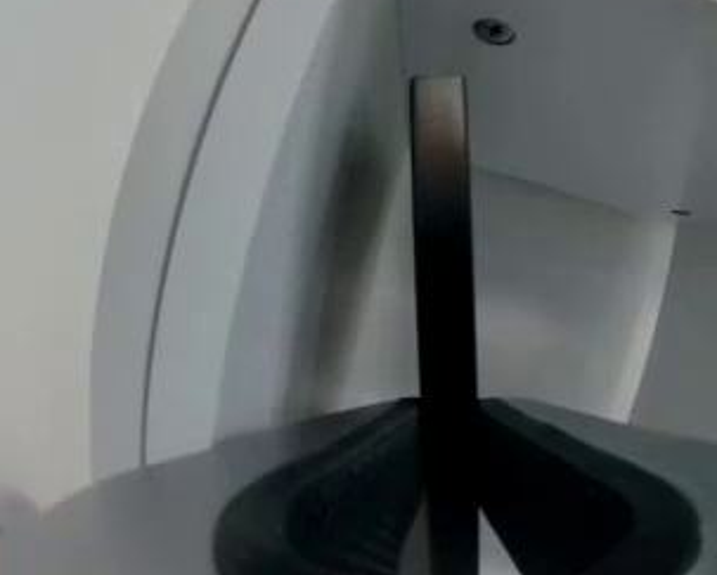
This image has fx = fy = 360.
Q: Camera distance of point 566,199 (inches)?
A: 10.4
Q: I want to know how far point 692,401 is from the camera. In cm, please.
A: 19.1
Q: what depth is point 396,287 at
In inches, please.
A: 11.5
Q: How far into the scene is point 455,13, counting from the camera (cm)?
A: 8.9
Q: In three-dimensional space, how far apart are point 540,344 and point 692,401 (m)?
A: 0.133
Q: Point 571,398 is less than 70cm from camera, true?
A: Yep.
